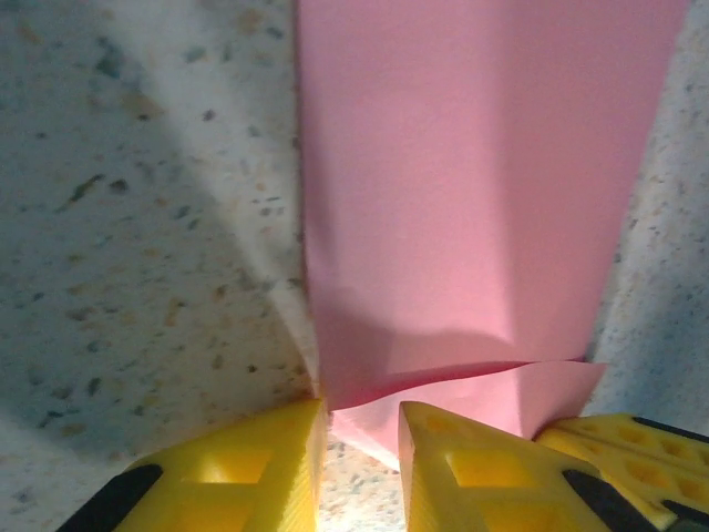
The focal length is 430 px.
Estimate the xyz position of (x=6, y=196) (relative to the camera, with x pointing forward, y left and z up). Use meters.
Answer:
(0.054, 0.044, 0.009)

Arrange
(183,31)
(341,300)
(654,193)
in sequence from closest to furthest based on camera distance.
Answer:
(183,31) → (341,300) → (654,193)

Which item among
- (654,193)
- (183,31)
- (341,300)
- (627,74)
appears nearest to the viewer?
(183,31)

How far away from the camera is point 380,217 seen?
3.34 inches

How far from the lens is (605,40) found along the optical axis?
10.2cm

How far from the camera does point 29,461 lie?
66mm

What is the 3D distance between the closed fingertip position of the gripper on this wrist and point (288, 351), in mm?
24

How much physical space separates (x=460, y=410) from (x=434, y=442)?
0.050 metres

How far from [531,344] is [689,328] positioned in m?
0.116

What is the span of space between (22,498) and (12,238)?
0.042m

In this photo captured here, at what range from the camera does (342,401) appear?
0.096 metres

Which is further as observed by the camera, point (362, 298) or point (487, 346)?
point (487, 346)

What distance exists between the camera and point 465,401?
118 millimetres

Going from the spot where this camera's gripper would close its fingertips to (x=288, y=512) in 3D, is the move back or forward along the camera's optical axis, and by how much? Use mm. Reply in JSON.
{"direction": "back", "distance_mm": 35}

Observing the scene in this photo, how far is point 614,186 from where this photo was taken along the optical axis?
0.404 ft

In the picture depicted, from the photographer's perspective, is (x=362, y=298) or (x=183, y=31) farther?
(x=362, y=298)

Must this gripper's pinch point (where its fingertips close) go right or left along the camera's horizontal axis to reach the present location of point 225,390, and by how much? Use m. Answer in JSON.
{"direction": "left", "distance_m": 0.025}

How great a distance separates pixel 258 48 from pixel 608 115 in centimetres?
9.4

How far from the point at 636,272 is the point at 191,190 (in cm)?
14.8

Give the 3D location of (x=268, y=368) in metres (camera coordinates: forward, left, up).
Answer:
(0.083, 0.016, -0.020)

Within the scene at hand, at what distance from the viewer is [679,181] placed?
5.62 inches

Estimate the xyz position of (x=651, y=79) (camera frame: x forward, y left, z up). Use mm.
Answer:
(116, -81, 51)

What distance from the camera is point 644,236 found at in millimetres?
142

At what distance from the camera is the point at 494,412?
5.03 inches

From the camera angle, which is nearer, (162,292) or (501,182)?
(162,292)

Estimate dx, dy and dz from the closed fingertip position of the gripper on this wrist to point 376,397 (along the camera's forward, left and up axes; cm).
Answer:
(0.8, -0.4, 0.3)

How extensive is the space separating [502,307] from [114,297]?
91 millimetres
